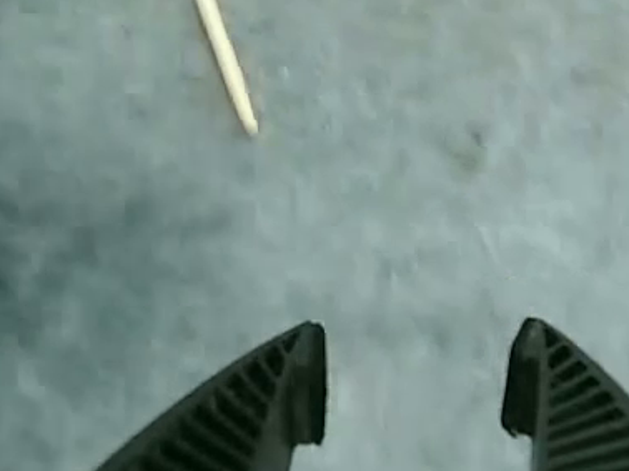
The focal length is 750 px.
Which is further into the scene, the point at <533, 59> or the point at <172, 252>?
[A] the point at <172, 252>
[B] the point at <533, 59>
[B] the point at <533, 59>
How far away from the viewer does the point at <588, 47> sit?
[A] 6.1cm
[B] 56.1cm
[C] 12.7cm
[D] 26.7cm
[D] 26.7cm
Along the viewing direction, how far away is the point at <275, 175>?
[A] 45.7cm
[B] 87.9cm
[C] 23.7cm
[C] 23.7cm
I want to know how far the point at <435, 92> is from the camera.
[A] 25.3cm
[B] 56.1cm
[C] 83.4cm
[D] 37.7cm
[A] 25.3cm
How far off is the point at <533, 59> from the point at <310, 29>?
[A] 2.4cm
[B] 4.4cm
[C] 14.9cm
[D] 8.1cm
[D] 8.1cm
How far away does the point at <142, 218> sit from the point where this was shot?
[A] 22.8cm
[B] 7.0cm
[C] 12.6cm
[A] 22.8cm
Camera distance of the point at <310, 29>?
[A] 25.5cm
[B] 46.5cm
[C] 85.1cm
[A] 25.5cm
